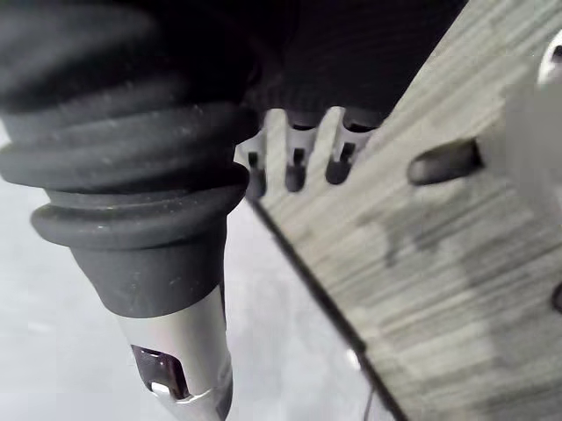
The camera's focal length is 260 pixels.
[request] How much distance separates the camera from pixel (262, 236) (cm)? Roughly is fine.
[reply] 64 cm
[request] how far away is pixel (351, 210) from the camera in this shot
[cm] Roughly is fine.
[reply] 60 cm
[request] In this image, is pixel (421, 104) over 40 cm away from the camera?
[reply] yes
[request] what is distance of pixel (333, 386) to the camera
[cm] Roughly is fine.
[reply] 51 cm
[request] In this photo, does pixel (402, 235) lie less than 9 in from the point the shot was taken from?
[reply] no
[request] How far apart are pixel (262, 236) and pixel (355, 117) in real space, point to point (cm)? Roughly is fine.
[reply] 54 cm
